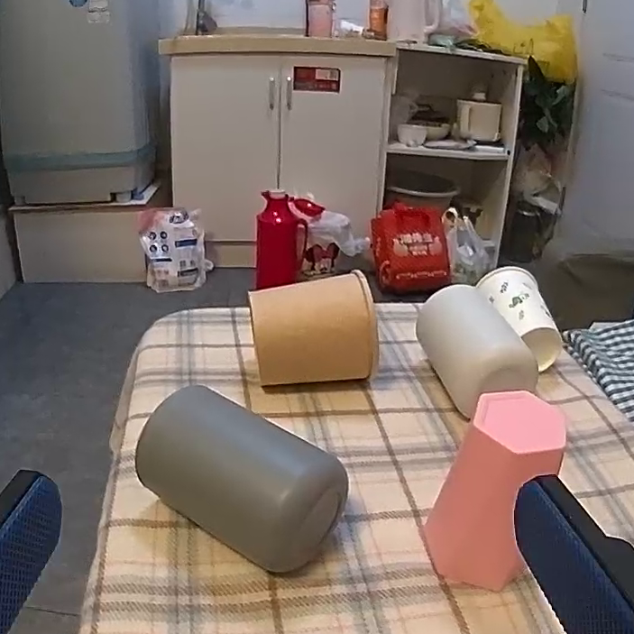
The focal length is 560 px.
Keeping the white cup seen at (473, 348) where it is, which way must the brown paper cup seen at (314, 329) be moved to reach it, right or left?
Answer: right
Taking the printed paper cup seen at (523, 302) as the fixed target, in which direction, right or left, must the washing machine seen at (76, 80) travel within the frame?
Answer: right
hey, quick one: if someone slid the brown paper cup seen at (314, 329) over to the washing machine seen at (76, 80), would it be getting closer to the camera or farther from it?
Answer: farther
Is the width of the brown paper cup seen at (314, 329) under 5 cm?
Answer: no
